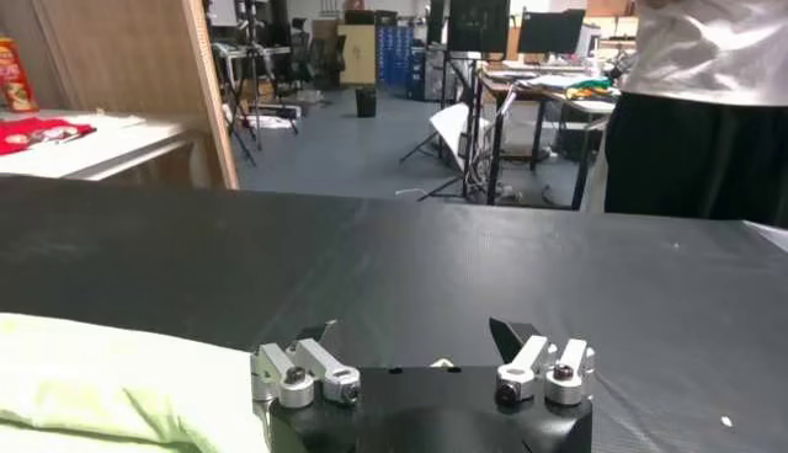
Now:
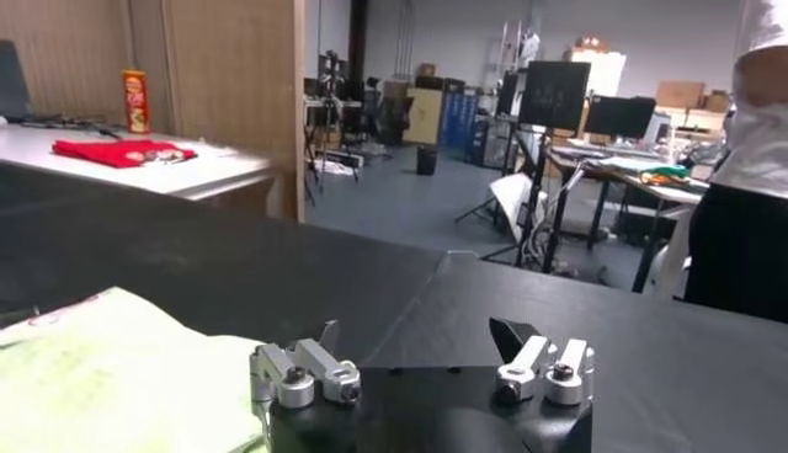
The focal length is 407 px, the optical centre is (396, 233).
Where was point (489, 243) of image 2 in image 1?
[436, 178]
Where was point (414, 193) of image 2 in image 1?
[357, 138]
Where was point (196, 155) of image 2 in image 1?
[94, 129]
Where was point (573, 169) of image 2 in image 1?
[505, 92]
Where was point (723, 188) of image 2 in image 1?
[632, 96]
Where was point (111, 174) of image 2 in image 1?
out of view
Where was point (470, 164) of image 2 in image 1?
[412, 100]
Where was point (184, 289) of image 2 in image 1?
[78, 279]
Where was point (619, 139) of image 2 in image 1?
[552, 56]
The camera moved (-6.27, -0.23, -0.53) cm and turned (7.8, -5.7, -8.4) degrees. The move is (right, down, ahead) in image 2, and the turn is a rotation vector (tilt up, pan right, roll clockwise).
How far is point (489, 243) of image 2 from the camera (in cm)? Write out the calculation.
In image 1: (436, 178)
Lens distortion: small
Without the rotation = (436, 178) rotated by (-7.8, 5.7, 8.4) degrees = (480, 243)
Shift in x = 480 − 489 = -9 px, too small to triangulate
Depth by eye ≈ 313.9 cm
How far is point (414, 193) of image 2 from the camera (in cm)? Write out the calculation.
In image 1: (357, 138)
Lens distortion: small
Without the rotation = (357, 138) rotated by (-7.8, 5.7, 8.4) degrees = (408, 193)
Shift in x = 408 − 414 = -6 px, too small to triangulate
Depth by eye ≈ 436.5 cm
